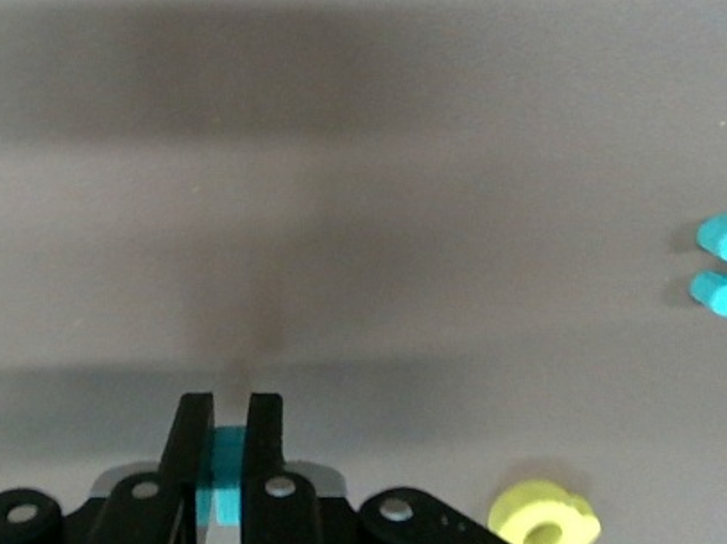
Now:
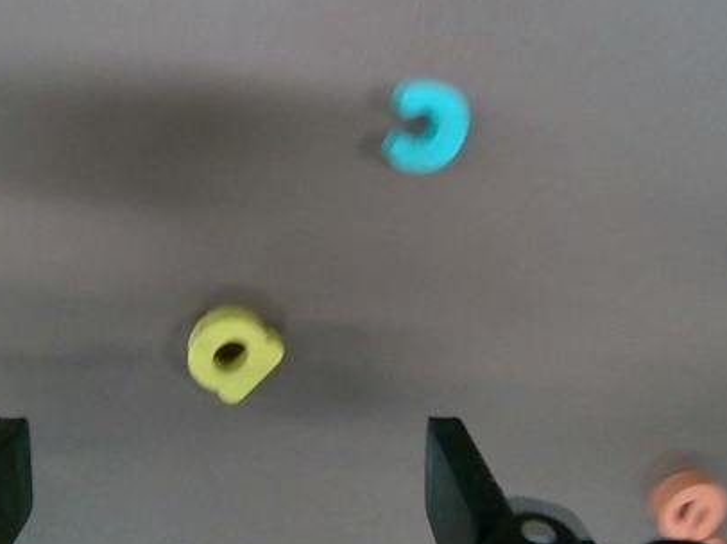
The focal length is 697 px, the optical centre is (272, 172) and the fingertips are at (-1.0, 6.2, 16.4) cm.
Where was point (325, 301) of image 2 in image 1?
[635, 461]
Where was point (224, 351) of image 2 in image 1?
[536, 532]
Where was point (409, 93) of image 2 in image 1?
out of view
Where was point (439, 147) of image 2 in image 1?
out of view
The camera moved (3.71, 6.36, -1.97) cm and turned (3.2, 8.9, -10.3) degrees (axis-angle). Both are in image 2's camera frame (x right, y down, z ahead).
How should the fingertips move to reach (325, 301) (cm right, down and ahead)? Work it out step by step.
Same point in image 1: (635, 461)
Lens distortion: small
Corrected for the turn = (635, 461) rotated by (-3.2, -8.9, 10.3) degrees = (457, 538)
Shift in y = 538 − 301 = 237 px
Pixels from centre = 538 − 172 = 366 px
Depth = (focal length × move down − pixels from centre × move ahead) ÷ shift = (697 × 6.36 − 366 × (-1.97)) ÷ 237 = (4432.92 − (-721.02)) ÷ 237 = 5153.94 ÷ 237 = 21.7 cm
Right of the camera = (x − centre x) × depth ÷ focal length = (325 − 272) × 21.7 ÷ 697 = 1.7 cm
Down from the camera = (y − centre y) × depth ÷ focal length = (301 − 172) × 21.7 ÷ 697 = 4.0 cm
Offset = (right, down, depth) − fingertips = (1.7, 4.0, 21.7) − (-1.0, 6.2, 16.4) = (2.7, -2.2, 5.3) cm
If I closed now, would that point be between the fingertips? no
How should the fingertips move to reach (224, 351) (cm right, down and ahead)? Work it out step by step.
Same point in image 1: (536, 532)
Lens distortion: small
Corrected for the turn = (536, 532) rotated by (-3.2, -8.9, 10.3) degrees = (355, 600)
Shift in y = 600 − 351 = 249 px
Pixels from centre = 600 − 172 = 428 px
Depth = (focal length × move down − pixels from centre × move ahead) ÷ shift = (697 × 6.36 − 428 × (-1.97)) ÷ 249 = (4432.92 − (-843.16)) ÷ 249 = 5276.08 ÷ 249 = 21.2 cm
Right of the camera = (x − centre x) × depth ÷ focal length = (224 − 272) × 21.2 ÷ 697 = -1.5 cm
Down from the camera = (y − centre y) × depth ÷ focal length = (351 − 172) × 21.2 ÷ 697 = 5.4 cm
Offset = (right, down, depth) − fingertips = (-1.5, 5.4, 21.2) − (-1.0, 6.2, 16.4) = (-0.5, -0.8, 4.8) cm
If I closed now, would that point be between the fingertips? no
